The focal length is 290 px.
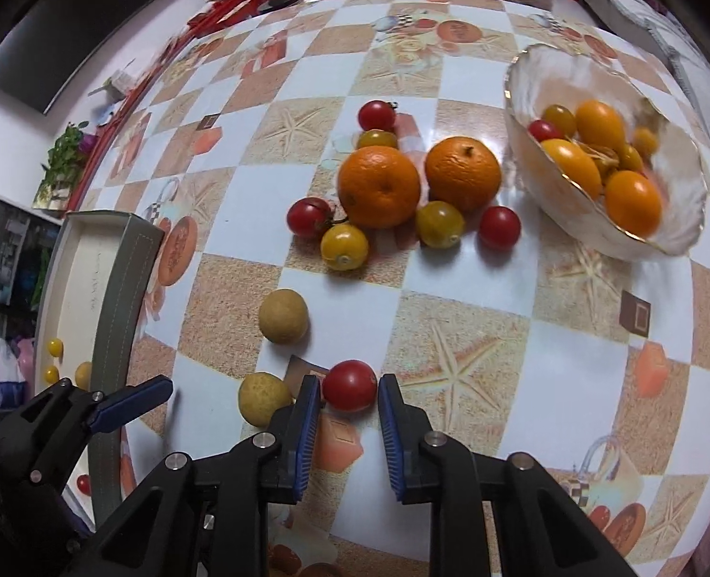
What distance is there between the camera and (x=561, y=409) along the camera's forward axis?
4.02 inches

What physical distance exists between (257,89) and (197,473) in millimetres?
281

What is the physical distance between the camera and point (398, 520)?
0.352 ft

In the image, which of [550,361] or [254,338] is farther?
[254,338]

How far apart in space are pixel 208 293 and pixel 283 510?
135 mm

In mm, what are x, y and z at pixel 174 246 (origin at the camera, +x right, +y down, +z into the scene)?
(-132, -33, 186)

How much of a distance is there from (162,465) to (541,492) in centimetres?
10.5

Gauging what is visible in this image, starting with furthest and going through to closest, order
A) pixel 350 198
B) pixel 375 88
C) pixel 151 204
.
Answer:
pixel 151 204
pixel 375 88
pixel 350 198

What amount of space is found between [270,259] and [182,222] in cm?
9.3

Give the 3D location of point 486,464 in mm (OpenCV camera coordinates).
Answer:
(39, 51, 69)

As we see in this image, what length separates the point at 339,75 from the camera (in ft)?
0.614

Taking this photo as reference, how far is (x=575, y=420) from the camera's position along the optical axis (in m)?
0.098

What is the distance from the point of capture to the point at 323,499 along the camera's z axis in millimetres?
119

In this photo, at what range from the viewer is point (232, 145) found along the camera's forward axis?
195mm

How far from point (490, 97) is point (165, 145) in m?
0.299

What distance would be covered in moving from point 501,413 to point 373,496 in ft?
0.234

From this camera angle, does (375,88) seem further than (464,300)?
Yes

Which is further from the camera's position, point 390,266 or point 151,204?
point 151,204

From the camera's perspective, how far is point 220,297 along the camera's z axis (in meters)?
0.162

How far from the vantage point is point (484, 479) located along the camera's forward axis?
0.063 metres

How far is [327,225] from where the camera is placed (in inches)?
5.55

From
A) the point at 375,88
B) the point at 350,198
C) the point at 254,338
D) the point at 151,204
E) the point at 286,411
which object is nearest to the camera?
the point at 286,411

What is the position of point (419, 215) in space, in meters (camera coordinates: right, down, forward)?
(0.029, -0.033, 0.126)
